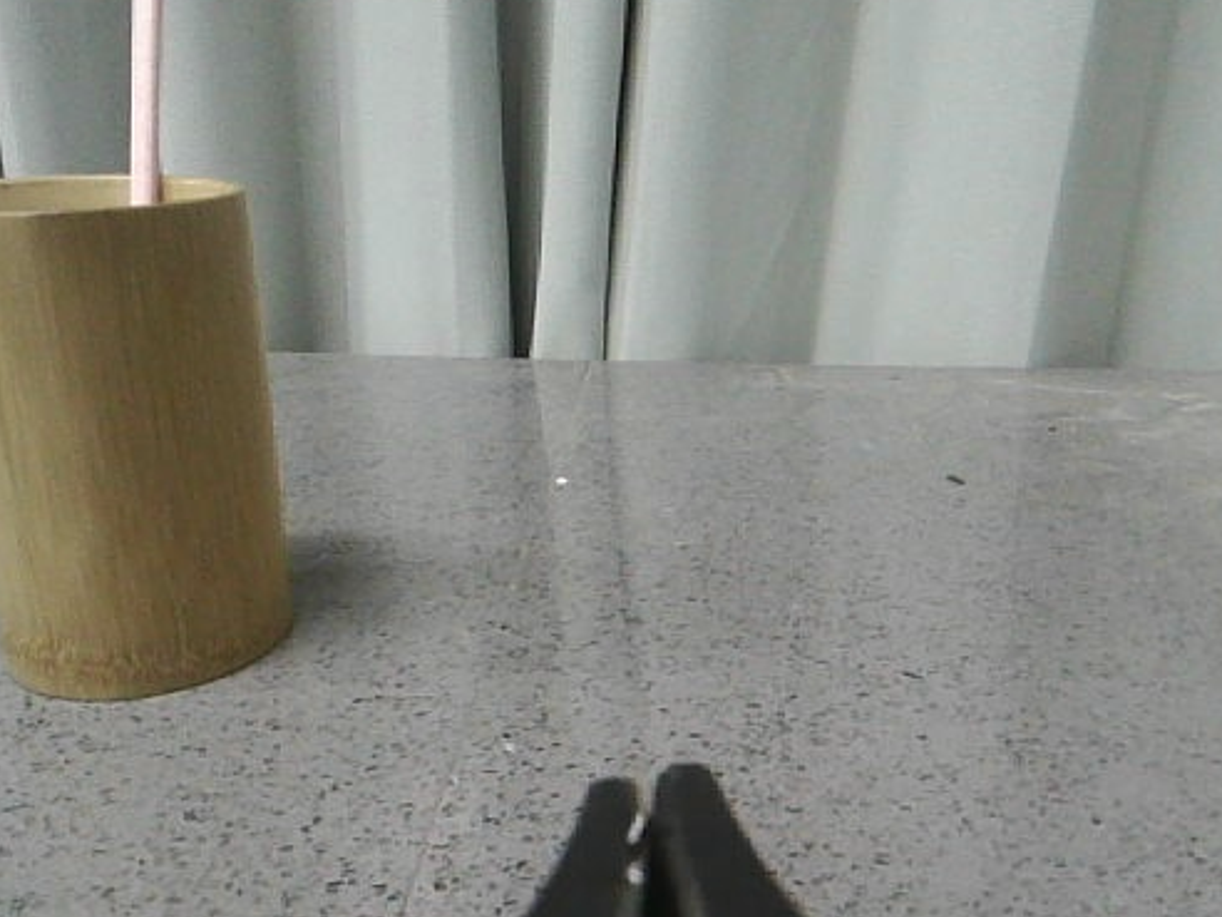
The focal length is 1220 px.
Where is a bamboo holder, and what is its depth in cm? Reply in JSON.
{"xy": [95, 341], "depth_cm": 29.2}
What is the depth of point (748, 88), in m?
0.636
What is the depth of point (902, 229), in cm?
67.1
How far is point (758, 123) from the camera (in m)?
0.646
